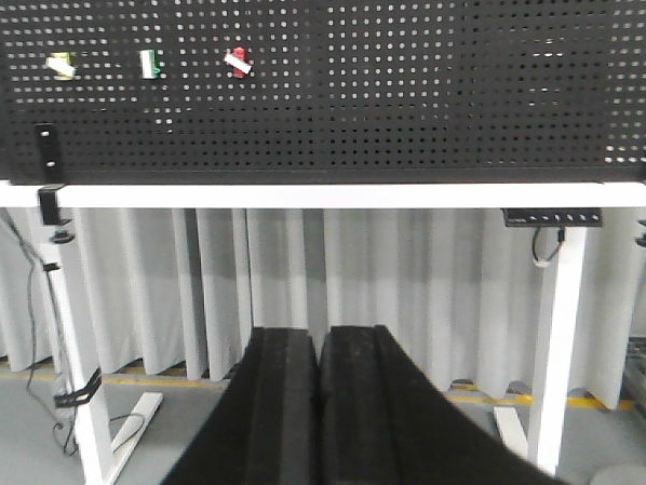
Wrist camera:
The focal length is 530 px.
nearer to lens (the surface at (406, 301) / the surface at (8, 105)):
The surface at (8, 105)
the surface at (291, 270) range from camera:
157.7 centimeters
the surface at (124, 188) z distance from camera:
79.8 centimeters
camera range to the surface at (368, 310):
162.7 centimeters
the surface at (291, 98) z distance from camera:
74.1 centimeters
